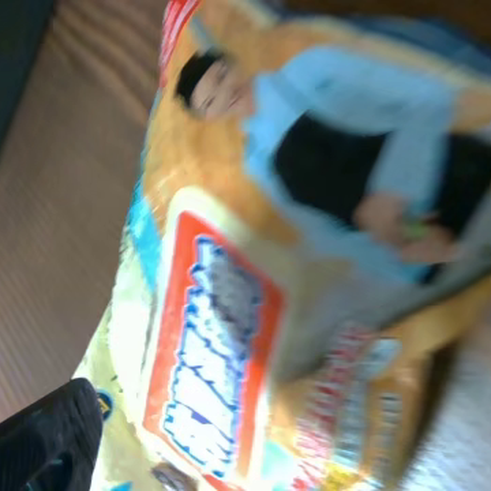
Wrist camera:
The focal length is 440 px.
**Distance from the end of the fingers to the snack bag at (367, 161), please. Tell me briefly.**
53 millimetres.

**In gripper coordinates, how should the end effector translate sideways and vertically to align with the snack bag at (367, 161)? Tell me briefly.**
Move 11 millimetres to the right and 49 millimetres up.

